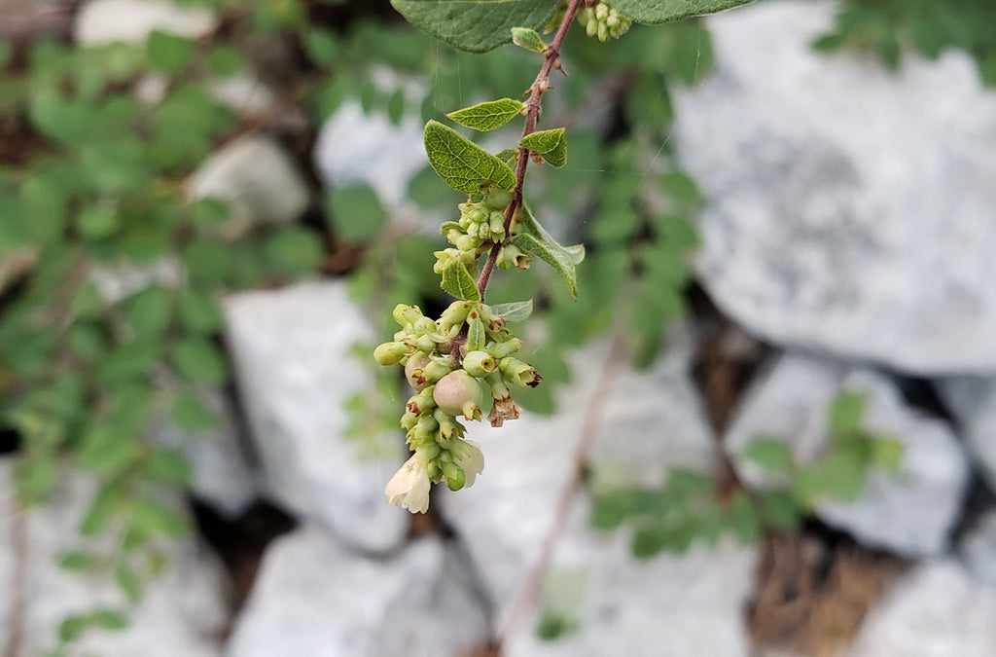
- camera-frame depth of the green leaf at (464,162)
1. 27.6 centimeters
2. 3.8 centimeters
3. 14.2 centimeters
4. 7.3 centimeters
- 3
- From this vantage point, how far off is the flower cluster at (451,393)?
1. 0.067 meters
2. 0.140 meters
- 2
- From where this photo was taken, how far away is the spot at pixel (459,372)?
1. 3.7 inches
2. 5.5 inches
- 2
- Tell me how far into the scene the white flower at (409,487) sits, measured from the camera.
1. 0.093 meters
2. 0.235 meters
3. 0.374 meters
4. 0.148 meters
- 4
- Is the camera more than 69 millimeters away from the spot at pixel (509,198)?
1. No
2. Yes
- 2
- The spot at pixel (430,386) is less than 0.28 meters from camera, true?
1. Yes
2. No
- 1
